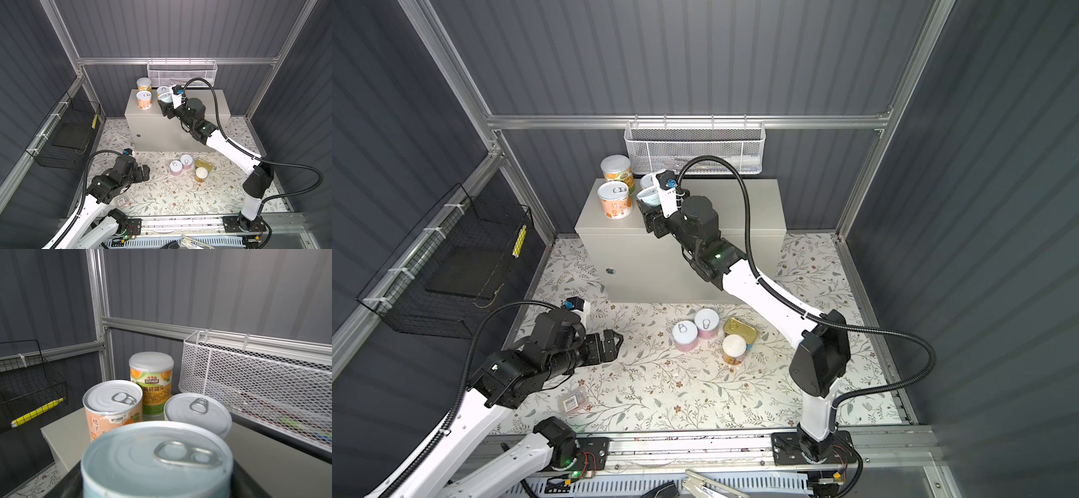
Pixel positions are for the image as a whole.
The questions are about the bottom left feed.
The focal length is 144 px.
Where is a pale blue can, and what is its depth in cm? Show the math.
Position in the image: (156, 462)
Endpoints: (81, 463), (232, 463)
Apparent span = 232 - 81 = 151 px
True span ≈ 7.5 cm
Distance from the camera = focal length × true span / apparent span = 144 × 7.5 / 151 = 7.2 cm
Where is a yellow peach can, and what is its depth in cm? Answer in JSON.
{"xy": [154, 386], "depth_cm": 22.5}
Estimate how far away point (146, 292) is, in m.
0.452
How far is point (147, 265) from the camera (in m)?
0.424
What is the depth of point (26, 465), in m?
0.515
